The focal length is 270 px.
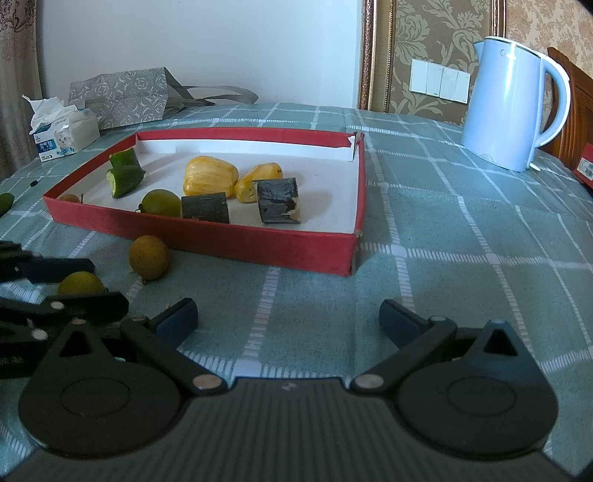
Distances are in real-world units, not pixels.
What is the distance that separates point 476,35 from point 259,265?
0.787 metres

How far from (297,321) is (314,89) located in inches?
28.40

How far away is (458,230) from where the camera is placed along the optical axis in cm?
21.7

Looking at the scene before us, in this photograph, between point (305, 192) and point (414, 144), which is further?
point (414, 144)

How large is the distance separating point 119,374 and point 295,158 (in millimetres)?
293

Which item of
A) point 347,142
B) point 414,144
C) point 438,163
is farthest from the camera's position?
point 414,144

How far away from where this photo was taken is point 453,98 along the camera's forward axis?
56.8 centimetres

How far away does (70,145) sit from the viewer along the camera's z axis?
0.395 metres

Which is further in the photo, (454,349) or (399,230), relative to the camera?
(399,230)

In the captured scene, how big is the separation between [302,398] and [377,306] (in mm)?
118

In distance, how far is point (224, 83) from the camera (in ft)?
2.338

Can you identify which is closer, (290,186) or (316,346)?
(316,346)

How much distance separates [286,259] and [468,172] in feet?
1.023

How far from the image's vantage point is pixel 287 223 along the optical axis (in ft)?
0.707

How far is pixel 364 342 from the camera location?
138mm

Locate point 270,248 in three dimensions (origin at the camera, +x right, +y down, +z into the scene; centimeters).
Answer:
(-1.0, 0.8, 17.1)

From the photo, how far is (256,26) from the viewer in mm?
602

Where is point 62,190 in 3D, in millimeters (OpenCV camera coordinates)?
(-255, -51, 234)

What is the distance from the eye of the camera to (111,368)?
0.173ft

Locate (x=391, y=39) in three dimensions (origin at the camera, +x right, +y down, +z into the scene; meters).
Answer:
(0.248, -0.470, 0.507)

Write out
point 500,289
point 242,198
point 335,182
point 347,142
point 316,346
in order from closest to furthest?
point 316,346 → point 500,289 → point 242,198 → point 335,182 → point 347,142

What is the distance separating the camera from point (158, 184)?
0.902 feet

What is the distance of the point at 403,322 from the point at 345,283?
0.221ft
